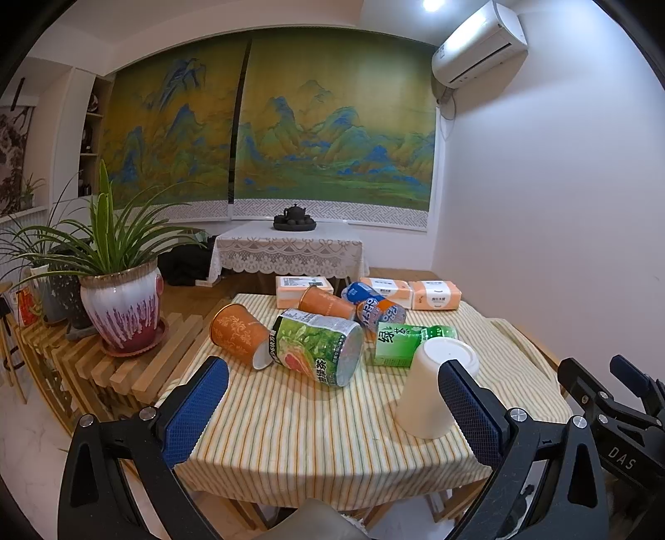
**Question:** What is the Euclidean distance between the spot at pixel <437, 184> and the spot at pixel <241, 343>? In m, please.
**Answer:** 1.958 m

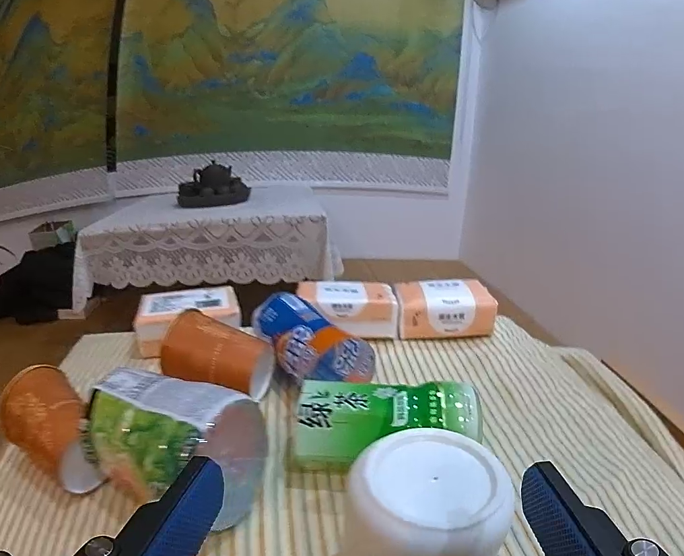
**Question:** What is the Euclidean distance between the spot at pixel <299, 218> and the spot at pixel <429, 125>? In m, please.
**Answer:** 0.996 m

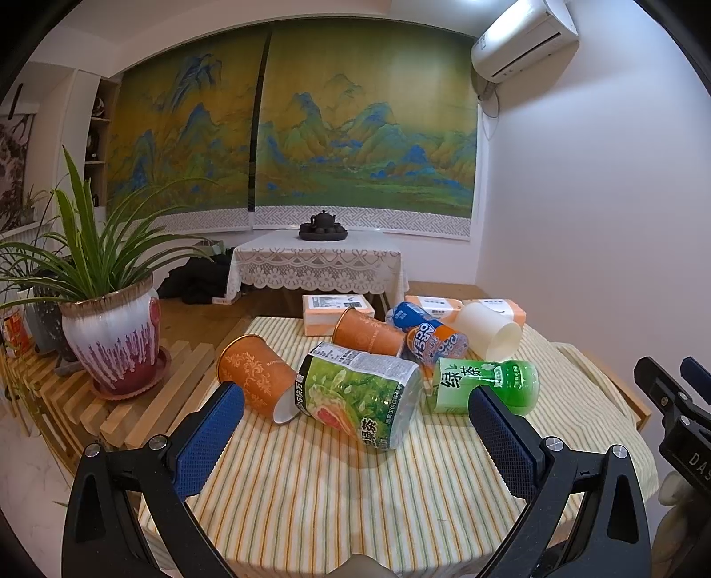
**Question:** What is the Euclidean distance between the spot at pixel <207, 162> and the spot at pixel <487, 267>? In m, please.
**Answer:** 2.092 m

